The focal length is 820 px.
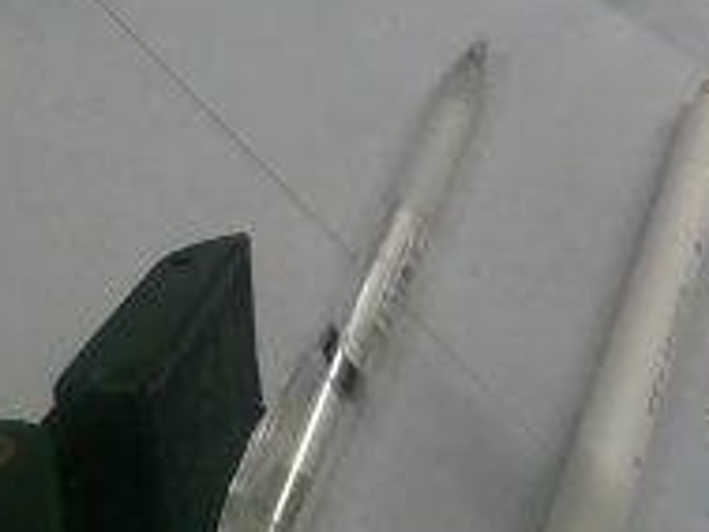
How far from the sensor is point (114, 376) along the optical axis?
71mm

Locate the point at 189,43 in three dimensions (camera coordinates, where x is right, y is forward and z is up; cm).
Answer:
(-4.1, 20.8, 5.6)

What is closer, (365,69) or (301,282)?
(301,282)

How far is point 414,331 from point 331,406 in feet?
0.077

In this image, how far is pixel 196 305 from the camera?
0.273ft

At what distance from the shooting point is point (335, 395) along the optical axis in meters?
0.155

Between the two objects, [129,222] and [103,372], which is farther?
[129,222]

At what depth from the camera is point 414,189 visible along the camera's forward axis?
6.82 inches

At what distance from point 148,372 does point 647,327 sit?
0.110 m

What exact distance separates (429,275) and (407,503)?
0.156 ft

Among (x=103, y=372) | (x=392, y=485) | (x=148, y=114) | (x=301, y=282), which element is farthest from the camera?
(x=148, y=114)

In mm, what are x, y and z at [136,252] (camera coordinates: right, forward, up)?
(-46, 178, 3)

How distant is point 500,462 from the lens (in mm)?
152

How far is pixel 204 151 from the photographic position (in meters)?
0.190

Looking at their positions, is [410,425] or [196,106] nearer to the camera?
[410,425]

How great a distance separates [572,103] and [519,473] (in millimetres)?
92

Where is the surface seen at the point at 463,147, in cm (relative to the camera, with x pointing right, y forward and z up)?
(2.5, 18.4, 2.7)

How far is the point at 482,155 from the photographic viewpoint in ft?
0.613

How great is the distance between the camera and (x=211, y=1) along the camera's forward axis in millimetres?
214

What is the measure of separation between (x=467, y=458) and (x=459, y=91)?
87mm

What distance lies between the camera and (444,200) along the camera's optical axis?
17.9cm

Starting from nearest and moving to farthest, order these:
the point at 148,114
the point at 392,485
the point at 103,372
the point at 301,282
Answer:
the point at 103,372 < the point at 392,485 < the point at 301,282 < the point at 148,114
